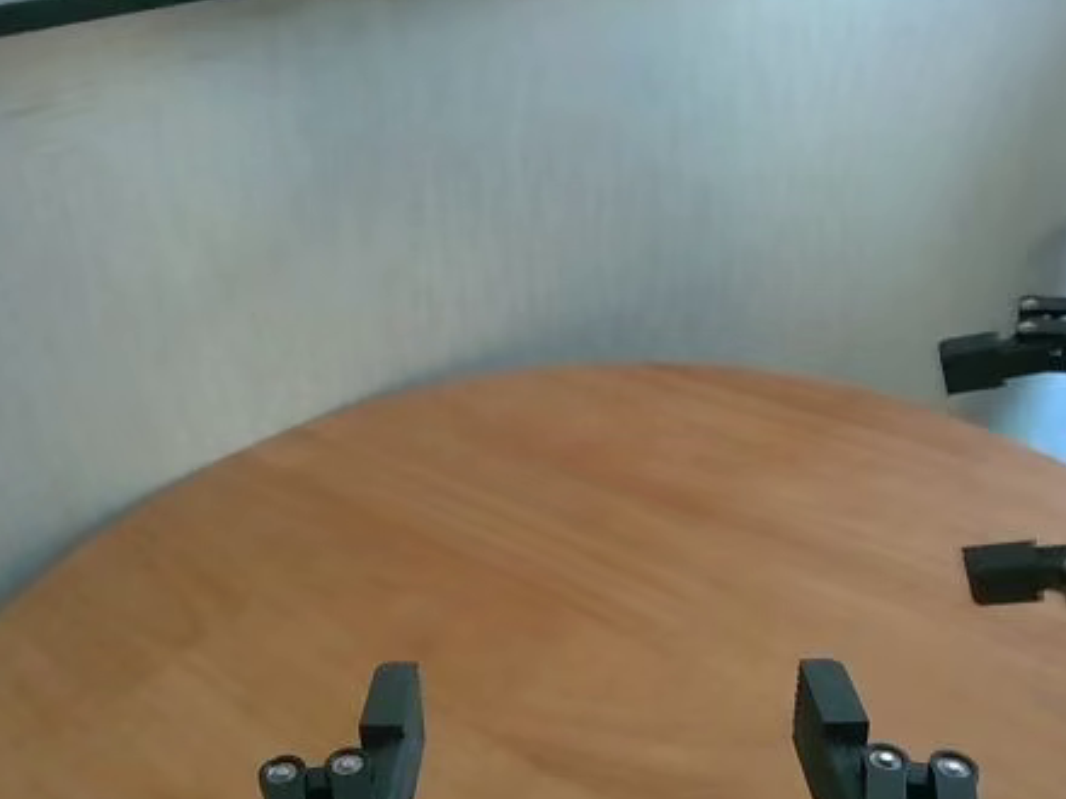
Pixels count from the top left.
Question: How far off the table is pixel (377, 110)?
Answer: 16.5 cm

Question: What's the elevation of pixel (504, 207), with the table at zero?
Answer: 8.7 cm

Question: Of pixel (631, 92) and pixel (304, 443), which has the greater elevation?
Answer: pixel (631, 92)

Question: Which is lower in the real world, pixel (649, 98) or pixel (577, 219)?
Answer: pixel (577, 219)

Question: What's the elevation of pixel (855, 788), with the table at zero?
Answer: 17.5 cm

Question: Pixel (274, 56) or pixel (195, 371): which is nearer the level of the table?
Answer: pixel (195, 371)

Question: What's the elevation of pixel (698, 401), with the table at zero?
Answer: 0.0 cm

